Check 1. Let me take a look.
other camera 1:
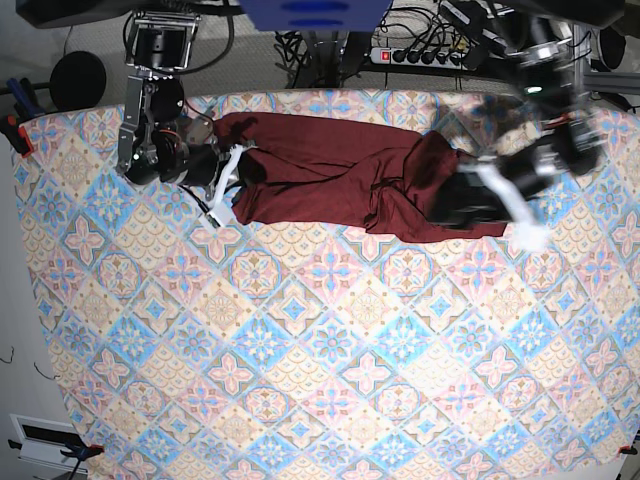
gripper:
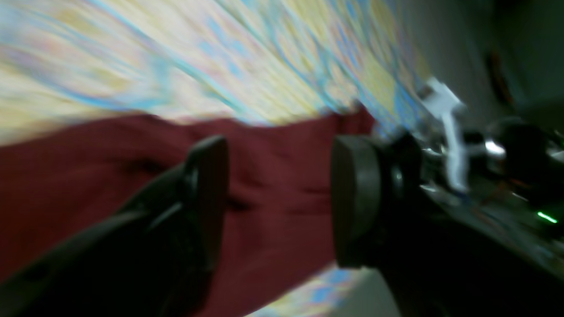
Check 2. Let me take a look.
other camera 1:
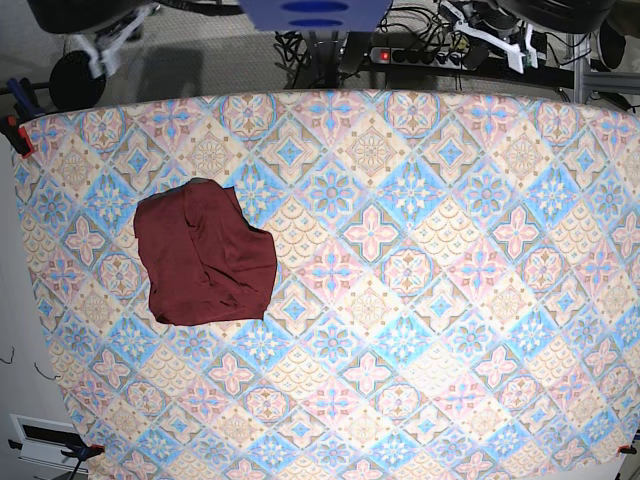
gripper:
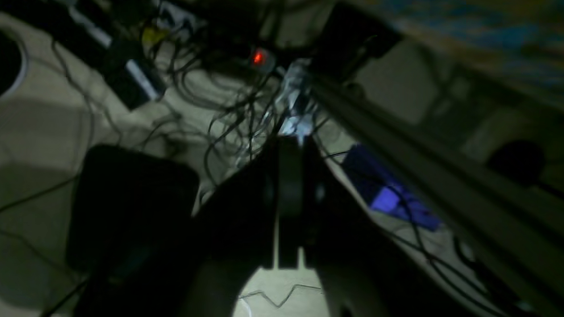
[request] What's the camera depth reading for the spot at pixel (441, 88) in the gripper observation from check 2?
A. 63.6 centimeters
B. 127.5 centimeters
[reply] A
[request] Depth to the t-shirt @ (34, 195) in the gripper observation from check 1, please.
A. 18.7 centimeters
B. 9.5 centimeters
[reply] A
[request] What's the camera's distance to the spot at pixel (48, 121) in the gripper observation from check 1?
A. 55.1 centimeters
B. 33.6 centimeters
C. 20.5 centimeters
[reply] C
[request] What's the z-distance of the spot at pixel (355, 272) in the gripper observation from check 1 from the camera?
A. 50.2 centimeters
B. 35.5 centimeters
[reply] B
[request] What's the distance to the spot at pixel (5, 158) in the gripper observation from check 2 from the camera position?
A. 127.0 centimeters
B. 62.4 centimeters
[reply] B
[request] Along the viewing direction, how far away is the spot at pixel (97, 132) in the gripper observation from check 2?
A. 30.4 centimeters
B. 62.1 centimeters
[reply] B
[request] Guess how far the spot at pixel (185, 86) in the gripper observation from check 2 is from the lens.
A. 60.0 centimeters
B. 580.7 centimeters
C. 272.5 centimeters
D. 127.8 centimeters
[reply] A
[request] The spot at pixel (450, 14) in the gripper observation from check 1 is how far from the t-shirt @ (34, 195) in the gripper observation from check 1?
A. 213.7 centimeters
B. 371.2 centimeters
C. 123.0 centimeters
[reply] C
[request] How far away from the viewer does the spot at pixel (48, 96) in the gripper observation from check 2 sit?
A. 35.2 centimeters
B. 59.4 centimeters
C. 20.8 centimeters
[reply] B
